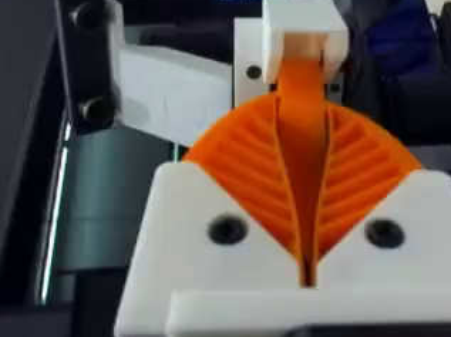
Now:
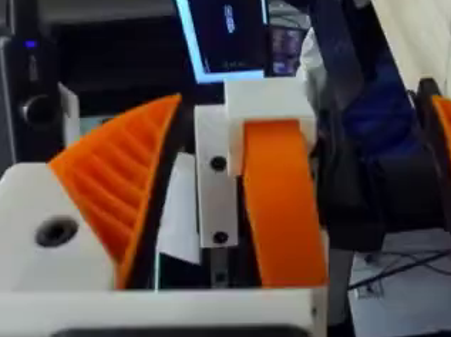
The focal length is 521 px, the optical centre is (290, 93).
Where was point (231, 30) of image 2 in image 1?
out of view
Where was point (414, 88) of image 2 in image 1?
[437, 12]
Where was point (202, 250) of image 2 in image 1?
hidden
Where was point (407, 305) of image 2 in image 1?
hidden
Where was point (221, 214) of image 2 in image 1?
hidden
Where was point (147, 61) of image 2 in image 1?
out of view
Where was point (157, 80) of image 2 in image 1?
out of view
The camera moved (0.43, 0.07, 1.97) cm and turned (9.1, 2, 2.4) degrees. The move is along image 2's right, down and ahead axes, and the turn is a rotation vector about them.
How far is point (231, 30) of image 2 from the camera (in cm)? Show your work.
In image 1: out of view, so can't triangulate
Depth by eye ≈ 190.5 cm
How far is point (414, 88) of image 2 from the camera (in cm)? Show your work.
In image 1: (437, 12)
Lens distortion: small
Without the rotation = (437, 12) rotated by (-9.1, -2, -2.4) degrees = (414, 90)
Shift in y = 90 − 88 = 2 px, too small to triangulate
Depth by eye ≈ 52.5 cm
